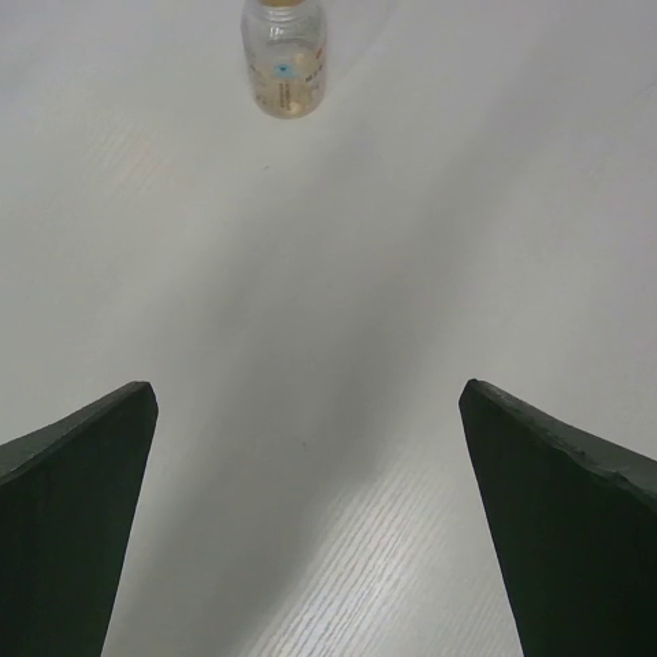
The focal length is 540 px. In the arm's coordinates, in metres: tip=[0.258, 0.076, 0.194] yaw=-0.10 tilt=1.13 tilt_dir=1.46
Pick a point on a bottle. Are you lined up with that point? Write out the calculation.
Bottle: pixel (282, 30)
Going straight down, the gripper lands at: (308, 431)
Gap right in the picture ~ -0.013 m
Gap up in the picture ~ 0.212 m
Picture right, in the arm's axes = (cos(yaw), sin(yaw)) = (cos(-0.10), sin(-0.10)) = (0.995, -0.100)
Picture up, in the arm's axes = (-sin(yaw), cos(yaw)) = (0.100, 0.995)
Move = gap right * picture right + gap up * picture up = -0.013 * (0.995, -0.100) + 0.212 * (0.100, 0.995) = (0.008, 0.212) m
Target = tip + move = (0.258, 0.076) + (0.008, 0.212) = (0.266, 0.288) m
Distance to move = sqrt(0.008**2 + 0.212**2) = 0.212 m
Lined up (within 0.02 m)? 0.212 >= 0.02, so no
